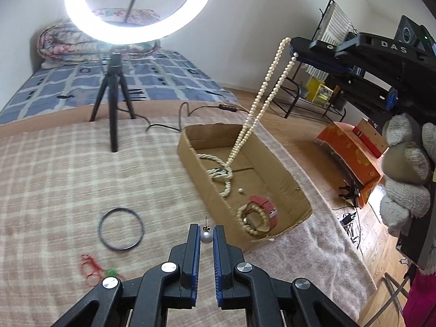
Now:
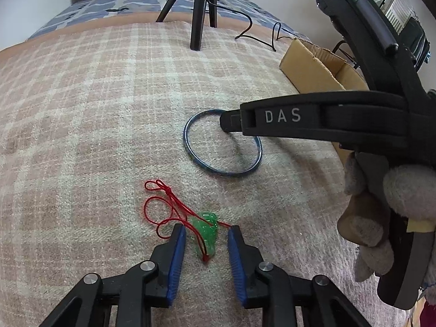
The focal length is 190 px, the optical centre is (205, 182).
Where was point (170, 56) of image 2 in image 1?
[95, 163]
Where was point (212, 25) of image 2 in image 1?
[131, 116]
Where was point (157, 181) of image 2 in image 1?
[86, 254]
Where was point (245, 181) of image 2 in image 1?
[132, 252]
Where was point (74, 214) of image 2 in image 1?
[50, 271]
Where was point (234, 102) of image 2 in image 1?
[131, 198]
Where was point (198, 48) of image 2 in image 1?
[116, 149]
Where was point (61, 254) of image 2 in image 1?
[46, 290]
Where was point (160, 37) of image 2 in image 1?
[90, 142]
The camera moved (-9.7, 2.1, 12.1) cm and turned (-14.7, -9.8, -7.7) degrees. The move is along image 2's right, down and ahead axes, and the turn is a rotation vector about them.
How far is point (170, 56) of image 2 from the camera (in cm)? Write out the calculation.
In image 1: (95, 163)
Lens distortion: too large to triangulate
Depth by eye ≈ 20.2 cm
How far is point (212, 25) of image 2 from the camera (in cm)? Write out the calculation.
In image 1: (131, 116)
Lens distortion: too large to triangulate
Depth by eye ≈ 28.2 cm
